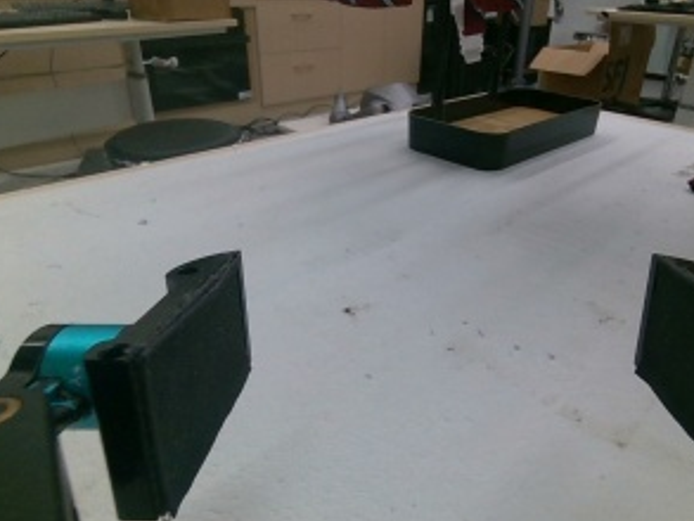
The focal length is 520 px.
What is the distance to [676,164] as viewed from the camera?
0.42 meters

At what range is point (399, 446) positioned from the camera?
0.17 m

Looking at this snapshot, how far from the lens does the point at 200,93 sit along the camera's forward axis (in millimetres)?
2644

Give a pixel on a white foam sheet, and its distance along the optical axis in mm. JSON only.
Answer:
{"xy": [401, 282], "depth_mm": 253}

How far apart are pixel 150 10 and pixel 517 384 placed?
62.98 inches

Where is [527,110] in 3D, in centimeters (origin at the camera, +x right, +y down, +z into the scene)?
(19.6, -16.3, 54.2)

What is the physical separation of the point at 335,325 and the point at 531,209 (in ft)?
0.58

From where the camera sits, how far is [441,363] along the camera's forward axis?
0.655 ft

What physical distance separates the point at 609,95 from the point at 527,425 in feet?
7.95

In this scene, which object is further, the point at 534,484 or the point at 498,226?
the point at 498,226

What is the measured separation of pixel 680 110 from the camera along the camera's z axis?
1.88 m

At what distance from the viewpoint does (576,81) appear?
2.11 meters

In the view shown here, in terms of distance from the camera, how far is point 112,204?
1.110 ft

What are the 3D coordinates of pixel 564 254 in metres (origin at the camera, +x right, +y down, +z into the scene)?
(0.122, -0.003, 0.277)

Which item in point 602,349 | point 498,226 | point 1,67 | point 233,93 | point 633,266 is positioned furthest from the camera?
point 233,93

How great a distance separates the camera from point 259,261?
0.27 meters

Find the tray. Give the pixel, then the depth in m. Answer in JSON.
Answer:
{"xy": [500, 136], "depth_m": 0.384}

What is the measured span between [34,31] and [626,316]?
1.38 metres

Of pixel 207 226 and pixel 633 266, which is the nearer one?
pixel 633 266
